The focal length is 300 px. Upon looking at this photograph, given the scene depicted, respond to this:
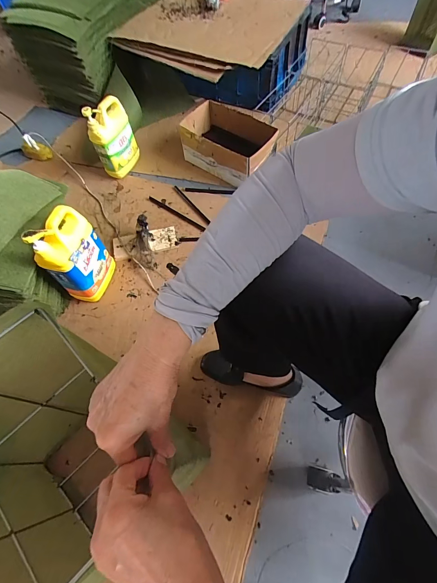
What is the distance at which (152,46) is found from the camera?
3.260 feet

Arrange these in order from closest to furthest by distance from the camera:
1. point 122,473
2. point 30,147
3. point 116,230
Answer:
point 122,473, point 116,230, point 30,147

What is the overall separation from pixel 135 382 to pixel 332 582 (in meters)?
0.62

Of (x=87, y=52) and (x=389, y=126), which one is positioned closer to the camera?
(x=389, y=126)

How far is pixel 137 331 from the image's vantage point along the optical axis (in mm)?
811

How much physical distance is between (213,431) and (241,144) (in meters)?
0.95

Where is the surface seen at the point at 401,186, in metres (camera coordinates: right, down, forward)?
(0.135, -0.078, 0.223)

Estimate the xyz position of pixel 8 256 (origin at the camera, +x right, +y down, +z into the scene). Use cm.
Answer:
(-48.6, -8.2, 70.5)

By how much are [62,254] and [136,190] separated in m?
0.44

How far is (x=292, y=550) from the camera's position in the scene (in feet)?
1.95

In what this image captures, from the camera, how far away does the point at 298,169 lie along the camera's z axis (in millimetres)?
305

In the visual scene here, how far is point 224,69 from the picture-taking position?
953 mm

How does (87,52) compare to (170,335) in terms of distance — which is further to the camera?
(87,52)

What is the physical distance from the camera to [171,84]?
1086 millimetres

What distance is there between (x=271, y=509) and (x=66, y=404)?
470 mm

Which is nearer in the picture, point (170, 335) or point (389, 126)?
point (389, 126)

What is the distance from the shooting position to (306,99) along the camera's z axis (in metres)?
1.22

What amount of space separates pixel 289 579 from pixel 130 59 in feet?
4.90

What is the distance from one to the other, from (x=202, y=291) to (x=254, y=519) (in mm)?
581

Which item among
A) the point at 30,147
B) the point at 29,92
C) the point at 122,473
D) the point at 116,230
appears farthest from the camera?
the point at 29,92

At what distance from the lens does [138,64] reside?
41.40 inches

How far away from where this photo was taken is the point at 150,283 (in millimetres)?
878

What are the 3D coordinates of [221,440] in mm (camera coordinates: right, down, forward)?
(8, 335, 686)
